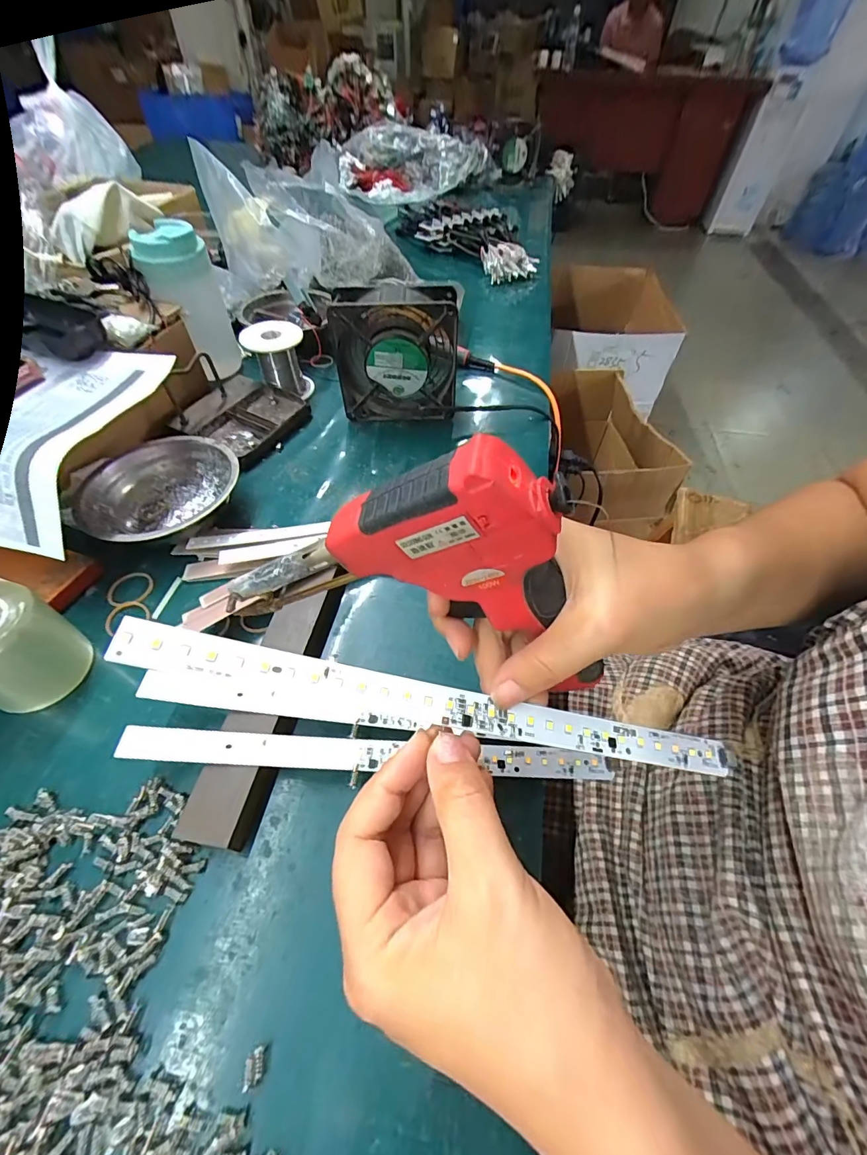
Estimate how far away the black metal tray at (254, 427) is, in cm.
46.5
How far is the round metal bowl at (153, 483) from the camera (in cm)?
38.5
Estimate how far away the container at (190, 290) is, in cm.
48.8
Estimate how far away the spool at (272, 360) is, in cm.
50.4
